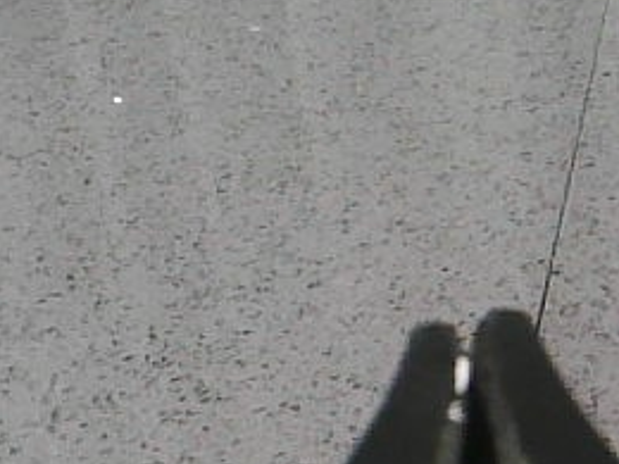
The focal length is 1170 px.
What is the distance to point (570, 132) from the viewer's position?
446 mm

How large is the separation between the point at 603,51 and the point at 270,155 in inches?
6.02

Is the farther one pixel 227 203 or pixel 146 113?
pixel 146 113

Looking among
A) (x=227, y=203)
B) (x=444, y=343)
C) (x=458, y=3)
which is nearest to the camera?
(x=444, y=343)

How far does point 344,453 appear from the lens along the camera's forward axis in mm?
341

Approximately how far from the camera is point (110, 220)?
1.429 ft

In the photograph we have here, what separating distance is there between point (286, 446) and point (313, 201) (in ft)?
0.361

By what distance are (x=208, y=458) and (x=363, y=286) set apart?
0.256 ft

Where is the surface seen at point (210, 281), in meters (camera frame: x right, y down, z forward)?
(-0.032, 0.016, 0.403)

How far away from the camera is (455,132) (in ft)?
1.491

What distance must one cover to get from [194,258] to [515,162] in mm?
122

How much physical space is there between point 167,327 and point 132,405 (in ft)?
0.104

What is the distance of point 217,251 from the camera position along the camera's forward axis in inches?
16.33

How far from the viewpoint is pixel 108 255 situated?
1.379 ft

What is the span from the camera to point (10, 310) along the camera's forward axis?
0.405m

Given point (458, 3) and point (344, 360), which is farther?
point (458, 3)

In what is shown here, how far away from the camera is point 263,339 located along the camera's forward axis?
38.0 centimetres

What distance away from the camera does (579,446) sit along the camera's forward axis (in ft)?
0.287

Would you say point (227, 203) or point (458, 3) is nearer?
point (227, 203)

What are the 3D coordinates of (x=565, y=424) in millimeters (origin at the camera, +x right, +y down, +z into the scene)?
(20, 15, 90)

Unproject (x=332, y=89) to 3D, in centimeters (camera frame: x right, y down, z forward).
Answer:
(0.9, -5.9, 48.8)

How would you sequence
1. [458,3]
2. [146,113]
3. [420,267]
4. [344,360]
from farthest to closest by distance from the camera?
[458,3], [146,113], [420,267], [344,360]

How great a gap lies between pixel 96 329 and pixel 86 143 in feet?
0.351
